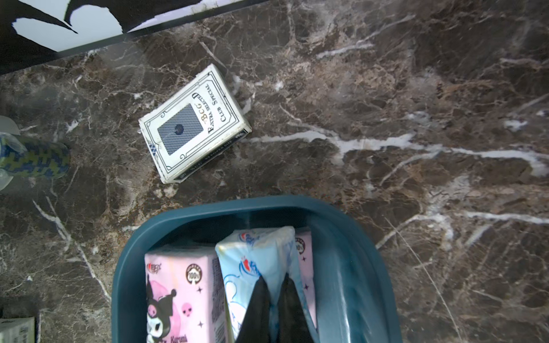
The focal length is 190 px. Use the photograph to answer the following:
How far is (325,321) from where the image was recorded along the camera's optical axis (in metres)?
0.151

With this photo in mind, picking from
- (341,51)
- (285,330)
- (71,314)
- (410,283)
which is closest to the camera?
(285,330)

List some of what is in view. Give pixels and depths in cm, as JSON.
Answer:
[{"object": "card deck", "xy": [193, 124], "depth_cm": 17.5}, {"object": "box", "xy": [131, 267], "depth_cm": 12.7}, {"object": "blue pack", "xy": [252, 255], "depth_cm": 10.5}]

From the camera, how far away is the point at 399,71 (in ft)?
0.532

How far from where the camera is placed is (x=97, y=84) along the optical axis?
0.759 ft

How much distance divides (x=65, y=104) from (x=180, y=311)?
0.284 meters

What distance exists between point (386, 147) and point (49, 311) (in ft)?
1.276

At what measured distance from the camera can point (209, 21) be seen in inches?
8.09

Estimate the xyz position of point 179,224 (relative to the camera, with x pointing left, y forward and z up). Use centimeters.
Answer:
(6.1, 12.9, -3.0)

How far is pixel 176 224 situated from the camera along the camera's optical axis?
12.6cm

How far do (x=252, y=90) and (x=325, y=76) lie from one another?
69mm

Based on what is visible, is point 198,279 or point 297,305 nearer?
point 297,305

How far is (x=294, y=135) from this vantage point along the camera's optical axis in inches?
6.92

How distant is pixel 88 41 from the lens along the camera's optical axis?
27.1 cm

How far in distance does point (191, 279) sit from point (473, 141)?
22.3 cm

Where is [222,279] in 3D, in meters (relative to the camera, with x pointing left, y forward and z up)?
(0.032, 0.125, -0.062)

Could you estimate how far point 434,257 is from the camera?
14.5 centimetres

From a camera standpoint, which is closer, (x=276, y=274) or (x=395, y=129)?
(x=276, y=274)
